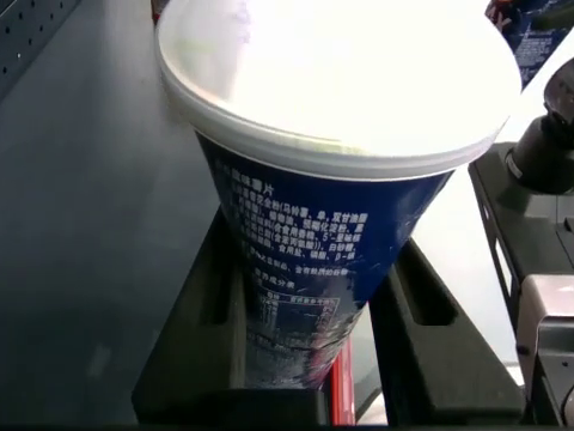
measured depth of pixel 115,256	27.1 centimetres.
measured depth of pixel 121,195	30.4 centimetres.
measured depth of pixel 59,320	24.0 centimetres.
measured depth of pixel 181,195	31.0 centimetres.
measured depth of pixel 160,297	25.6 centimetres.
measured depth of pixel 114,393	21.9 centimetres.
